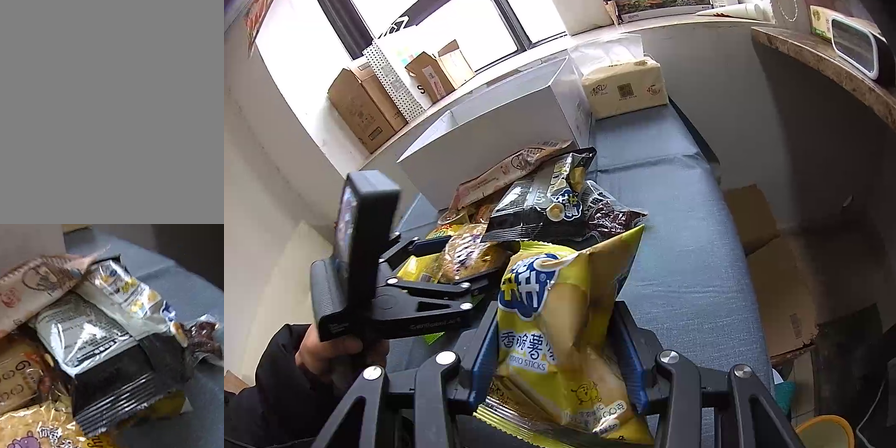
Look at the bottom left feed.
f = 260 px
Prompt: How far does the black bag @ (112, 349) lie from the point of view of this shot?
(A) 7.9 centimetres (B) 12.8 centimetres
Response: B

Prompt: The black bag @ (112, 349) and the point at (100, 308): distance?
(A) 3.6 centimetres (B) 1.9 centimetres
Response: A

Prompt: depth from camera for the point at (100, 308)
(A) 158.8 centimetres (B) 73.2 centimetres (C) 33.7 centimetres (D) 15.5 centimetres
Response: D

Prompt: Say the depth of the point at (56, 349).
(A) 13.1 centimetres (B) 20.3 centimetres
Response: A

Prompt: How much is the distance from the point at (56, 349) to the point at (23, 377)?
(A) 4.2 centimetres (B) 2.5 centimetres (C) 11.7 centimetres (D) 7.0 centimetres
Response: A

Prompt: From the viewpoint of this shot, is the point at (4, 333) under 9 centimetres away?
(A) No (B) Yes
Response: A

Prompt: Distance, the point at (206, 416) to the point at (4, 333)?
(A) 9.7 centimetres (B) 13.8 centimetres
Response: B

